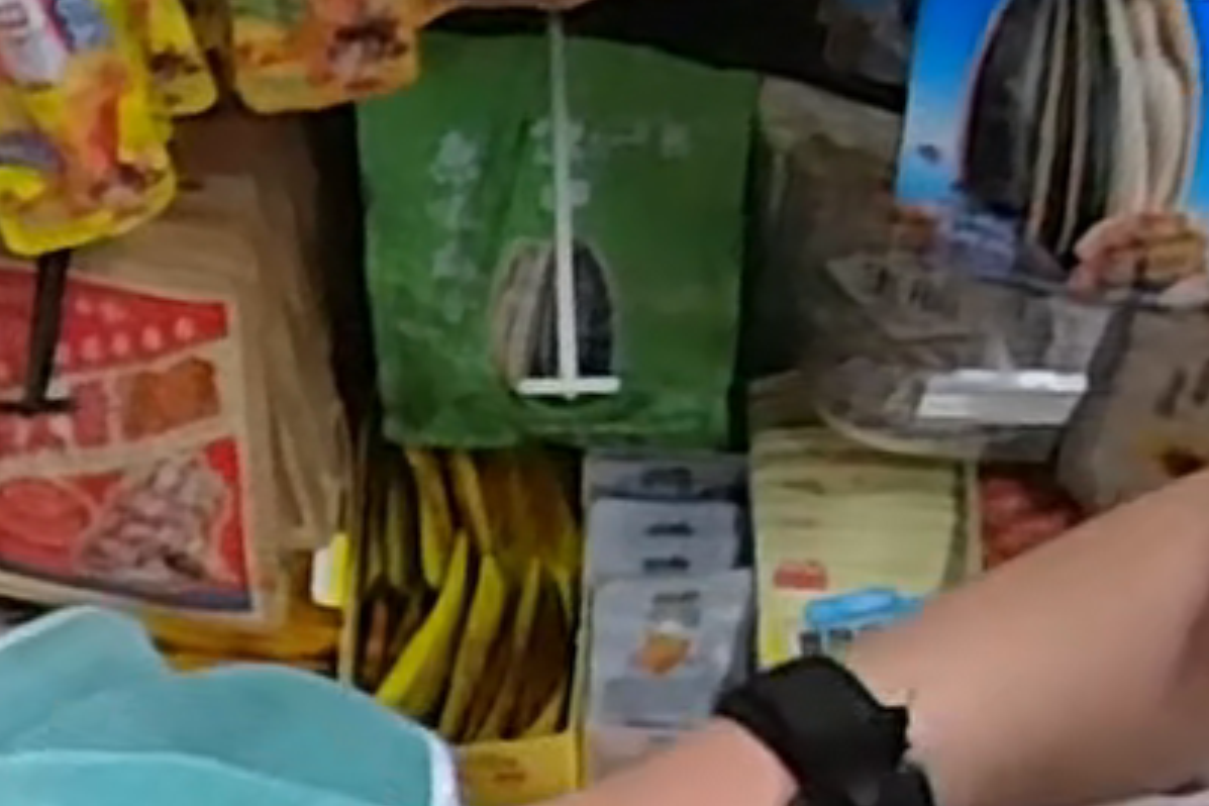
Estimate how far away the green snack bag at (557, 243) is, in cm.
100.8
